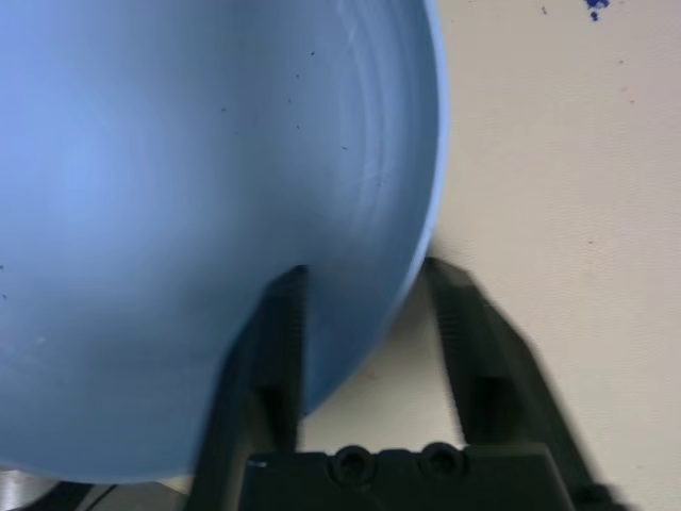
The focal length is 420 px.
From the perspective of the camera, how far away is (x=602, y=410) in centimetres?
13.8

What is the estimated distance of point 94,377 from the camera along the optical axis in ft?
0.456

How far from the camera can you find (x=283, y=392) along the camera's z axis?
86 mm

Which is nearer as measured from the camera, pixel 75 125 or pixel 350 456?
pixel 350 456

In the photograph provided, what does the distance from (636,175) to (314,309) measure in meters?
0.109

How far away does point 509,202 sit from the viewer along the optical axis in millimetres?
132

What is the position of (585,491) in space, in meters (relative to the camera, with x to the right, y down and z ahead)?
(0.039, 0.037, 0.065)

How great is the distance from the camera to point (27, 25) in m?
0.144

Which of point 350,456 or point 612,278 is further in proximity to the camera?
point 612,278

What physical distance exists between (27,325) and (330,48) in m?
0.141

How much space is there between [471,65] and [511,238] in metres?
0.055

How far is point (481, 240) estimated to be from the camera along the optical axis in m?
0.134

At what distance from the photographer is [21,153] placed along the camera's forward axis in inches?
6.00

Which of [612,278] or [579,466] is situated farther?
[612,278]

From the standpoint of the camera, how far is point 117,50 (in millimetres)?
144

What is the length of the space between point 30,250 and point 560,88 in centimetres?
19.2

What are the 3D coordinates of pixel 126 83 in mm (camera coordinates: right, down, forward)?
(-72, -59, 143)

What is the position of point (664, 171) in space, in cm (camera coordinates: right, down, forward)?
(10.0, -2.5, 12.6)

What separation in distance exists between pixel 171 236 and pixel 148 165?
2.5 cm

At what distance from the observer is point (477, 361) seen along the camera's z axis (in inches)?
3.40

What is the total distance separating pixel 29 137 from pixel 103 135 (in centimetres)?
3.6
